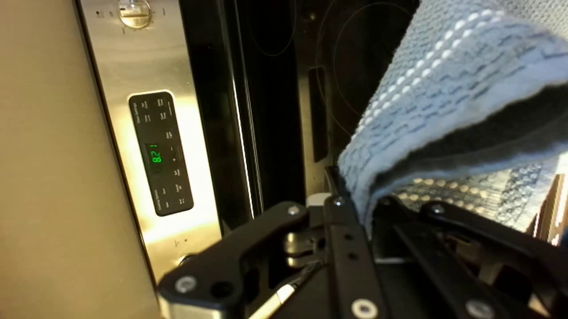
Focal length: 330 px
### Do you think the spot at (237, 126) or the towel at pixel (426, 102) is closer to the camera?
towel at pixel (426, 102)

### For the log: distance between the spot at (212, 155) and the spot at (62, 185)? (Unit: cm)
28.3

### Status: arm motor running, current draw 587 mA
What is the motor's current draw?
587 mA

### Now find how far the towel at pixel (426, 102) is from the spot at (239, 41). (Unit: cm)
62.2

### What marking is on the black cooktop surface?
Thin curved lines

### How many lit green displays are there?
There is one lit green display.

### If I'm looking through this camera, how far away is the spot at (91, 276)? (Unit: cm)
68.0

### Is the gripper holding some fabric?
Yes, the gripper is holding a piece of fabric.

